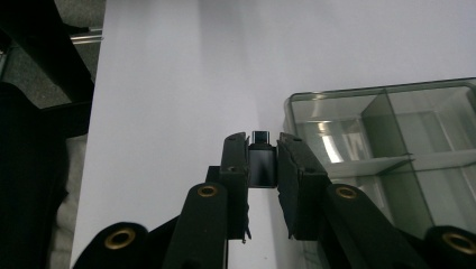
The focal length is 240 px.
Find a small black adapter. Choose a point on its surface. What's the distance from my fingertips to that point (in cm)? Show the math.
Where the fingertips would meet: at (256, 148), depth ≈ 11.2 cm
Small black adapter: at (262, 164), depth ≈ 8.9 cm
Forward = object depth - fingertip depth = 8.9 - 11.2 = -2.3 cm
Right of the fingertips ≈ 0.0 cm
Down from the fingertips ≈ 0.4 cm
Distance = √(forward² + right² + down²) = √((-2.3)² + 0.0² + 0.4²) = 2.3 cm
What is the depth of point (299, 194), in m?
0.071
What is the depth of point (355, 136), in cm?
19.1
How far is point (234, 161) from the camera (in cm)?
7.8
